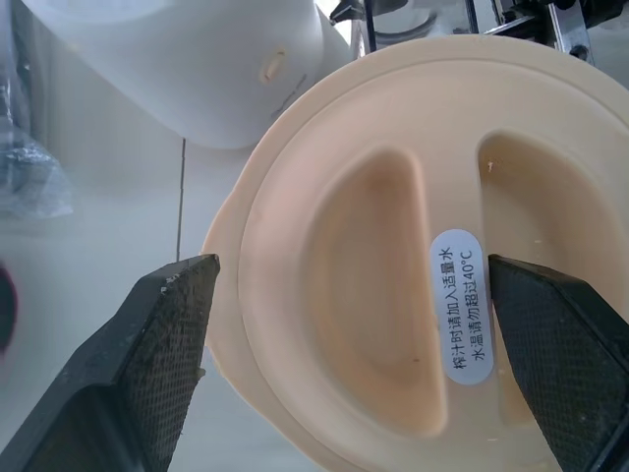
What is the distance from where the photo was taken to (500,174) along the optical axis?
111mm

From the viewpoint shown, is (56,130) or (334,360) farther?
(56,130)

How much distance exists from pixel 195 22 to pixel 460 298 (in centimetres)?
14.1

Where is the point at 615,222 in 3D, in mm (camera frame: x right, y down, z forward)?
(77, -4, 97)

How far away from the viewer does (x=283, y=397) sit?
10.7 centimetres

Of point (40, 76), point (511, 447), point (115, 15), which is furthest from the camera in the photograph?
point (40, 76)

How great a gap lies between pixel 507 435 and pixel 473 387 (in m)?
0.014

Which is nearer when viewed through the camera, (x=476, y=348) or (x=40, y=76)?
(x=476, y=348)

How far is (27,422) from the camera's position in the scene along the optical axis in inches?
2.12

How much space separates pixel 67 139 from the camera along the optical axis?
11.99 inches

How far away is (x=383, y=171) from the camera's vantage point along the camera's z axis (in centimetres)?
10.6

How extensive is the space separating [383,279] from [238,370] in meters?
0.049

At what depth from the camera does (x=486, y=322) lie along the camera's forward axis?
97mm

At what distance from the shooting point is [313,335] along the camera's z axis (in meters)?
0.105

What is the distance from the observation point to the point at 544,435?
77 mm

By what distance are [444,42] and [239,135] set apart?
0.166m

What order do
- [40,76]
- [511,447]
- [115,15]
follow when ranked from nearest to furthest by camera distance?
[511,447], [115,15], [40,76]

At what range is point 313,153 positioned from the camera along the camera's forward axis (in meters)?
0.106

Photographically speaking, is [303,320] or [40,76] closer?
[303,320]

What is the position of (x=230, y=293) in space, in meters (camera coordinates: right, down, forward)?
(-0.023, 0.016, 0.109)

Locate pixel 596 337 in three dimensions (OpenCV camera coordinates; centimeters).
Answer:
(4.6, 1.7, 6.2)

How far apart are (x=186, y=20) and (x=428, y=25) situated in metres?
0.189

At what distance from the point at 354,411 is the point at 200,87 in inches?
6.32
